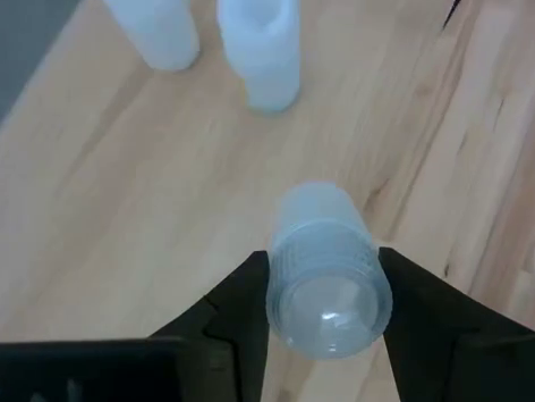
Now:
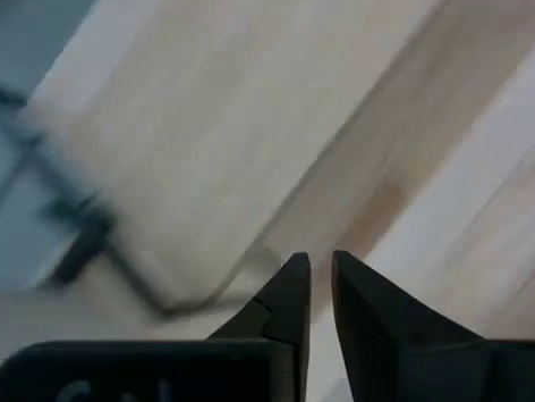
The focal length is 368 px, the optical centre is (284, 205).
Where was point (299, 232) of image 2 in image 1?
out of view
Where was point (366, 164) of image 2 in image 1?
hidden
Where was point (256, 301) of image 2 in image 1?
on the gripper
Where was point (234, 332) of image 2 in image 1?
on the gripper
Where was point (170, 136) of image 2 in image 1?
out of view
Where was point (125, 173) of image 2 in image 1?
out of view
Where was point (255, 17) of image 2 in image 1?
hidden
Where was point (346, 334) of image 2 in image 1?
on the gripper
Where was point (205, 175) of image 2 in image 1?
out of view
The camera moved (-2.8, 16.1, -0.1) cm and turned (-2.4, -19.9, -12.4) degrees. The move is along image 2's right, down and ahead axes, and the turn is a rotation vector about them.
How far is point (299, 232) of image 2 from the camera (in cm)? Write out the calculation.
Match in image 1: out of view, so can't triangulate
Estimated depth ≈ 32.4 cm
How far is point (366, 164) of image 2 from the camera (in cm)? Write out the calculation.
Match in image 1: hidden, so can't triangulate
Estimated depth ≈ 31.6 cm
